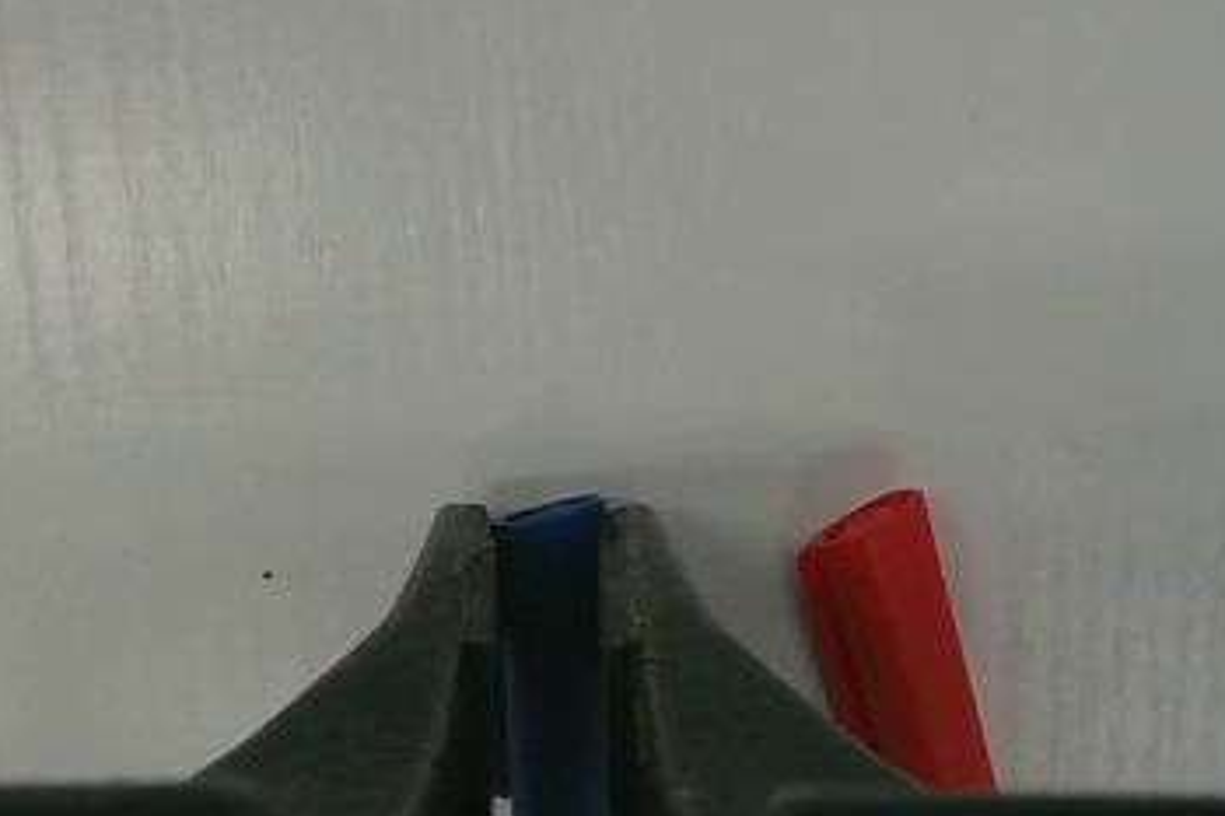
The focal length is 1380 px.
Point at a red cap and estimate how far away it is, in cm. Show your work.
Position in the image: (873, 583)
Opposite edges: (825, 670), (957, 637)
Apparent span = sqrt((957 - 825)**2 + (670 - 637)**2) = 136 px
Real span ~ 1.4 cm
Depth = focal length * real span / apparent span = 1380 * 1.4 / 136 = 14.2 cm
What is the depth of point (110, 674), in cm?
15.8
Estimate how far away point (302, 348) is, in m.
0.149
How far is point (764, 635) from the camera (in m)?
0.151
